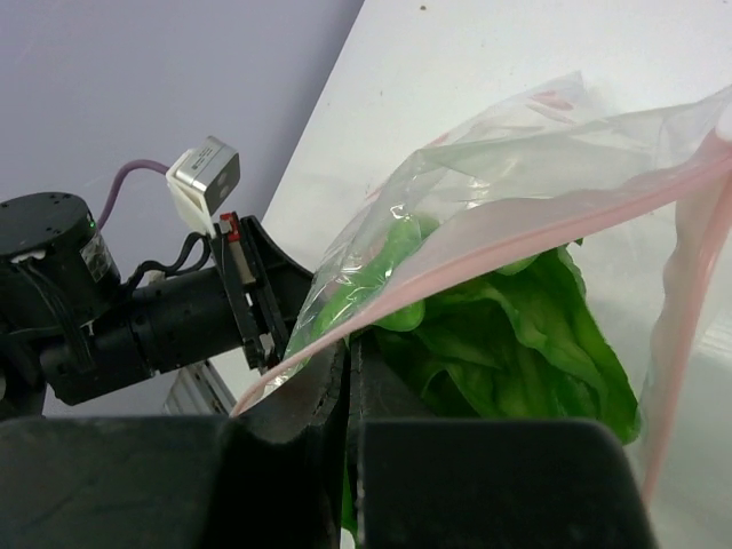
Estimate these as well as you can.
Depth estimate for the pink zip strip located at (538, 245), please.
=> It's about 11.7 centimetres away.
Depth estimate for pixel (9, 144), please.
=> It's about 50.2 centimetres away.
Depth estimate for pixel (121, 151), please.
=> It's about 56.4 centimetres away.
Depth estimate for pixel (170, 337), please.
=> It's about 26.6 centimetres away.
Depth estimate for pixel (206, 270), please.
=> It's about 28.3 centimetres away.
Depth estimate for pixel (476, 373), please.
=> It's about 14.4 centimetres away.
